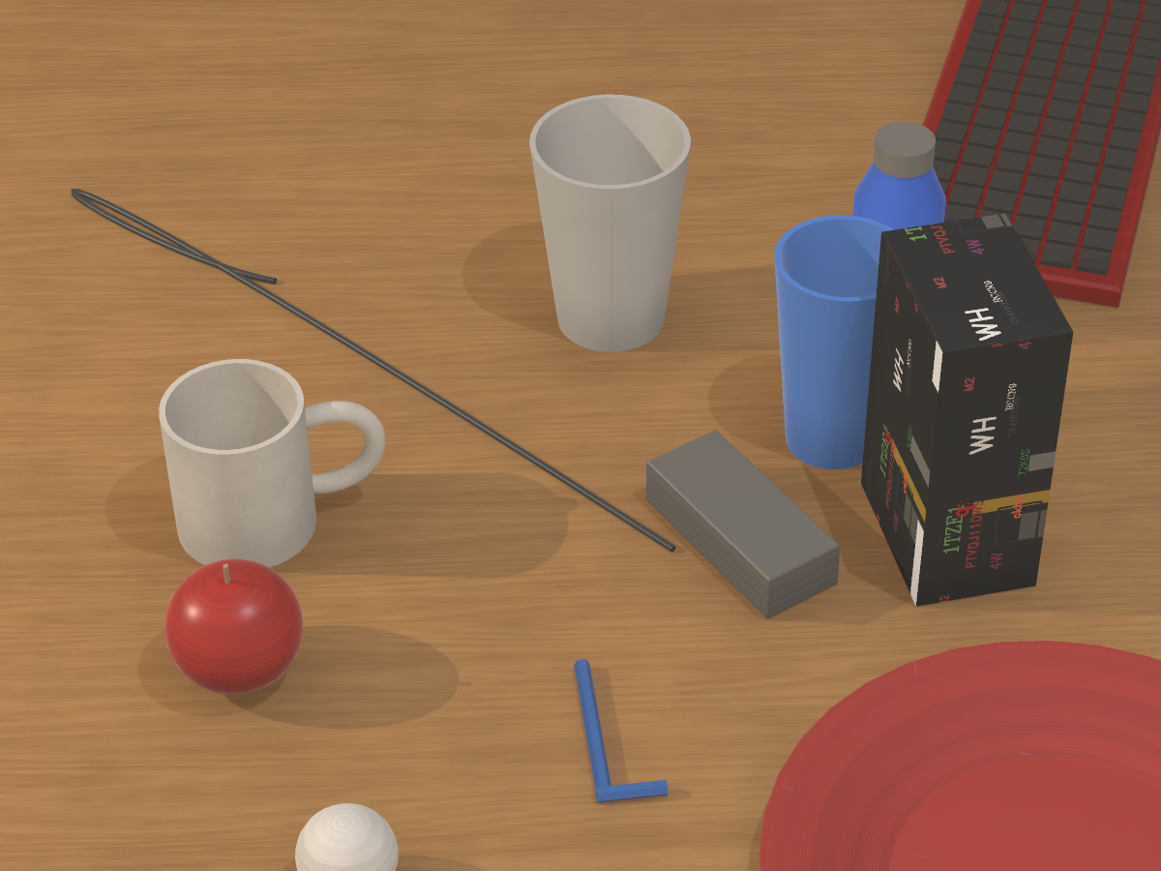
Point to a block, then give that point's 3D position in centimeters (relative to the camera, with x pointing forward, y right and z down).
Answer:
(742,524), at (123.4, 7.6, 4.2)

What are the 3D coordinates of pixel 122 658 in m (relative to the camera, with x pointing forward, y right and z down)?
(1.211, -0.211, 0.103)

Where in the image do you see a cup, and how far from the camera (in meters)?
(827, 335), 1.234 meters

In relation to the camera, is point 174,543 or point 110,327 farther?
point 110,327

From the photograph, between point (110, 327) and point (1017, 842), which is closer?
point (1017, 842)

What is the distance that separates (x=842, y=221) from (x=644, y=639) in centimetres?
22.5

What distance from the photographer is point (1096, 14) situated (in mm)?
1574

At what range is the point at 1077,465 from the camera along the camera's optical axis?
1301 millimetres

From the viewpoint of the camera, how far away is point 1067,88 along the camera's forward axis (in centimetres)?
151.4

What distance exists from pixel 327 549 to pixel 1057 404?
354 millimetres

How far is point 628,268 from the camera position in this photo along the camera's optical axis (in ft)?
4.351

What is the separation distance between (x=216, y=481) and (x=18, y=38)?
0.496m

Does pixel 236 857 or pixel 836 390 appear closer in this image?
pixel 236 857

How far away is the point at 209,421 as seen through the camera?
4.158 feet

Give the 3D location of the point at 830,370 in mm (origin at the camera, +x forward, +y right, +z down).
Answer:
(1251, 119, -31)

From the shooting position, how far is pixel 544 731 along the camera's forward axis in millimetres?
1175

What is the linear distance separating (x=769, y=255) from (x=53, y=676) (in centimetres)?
46.1

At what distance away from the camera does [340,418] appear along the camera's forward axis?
4.066 feet

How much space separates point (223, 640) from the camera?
115.5 cm
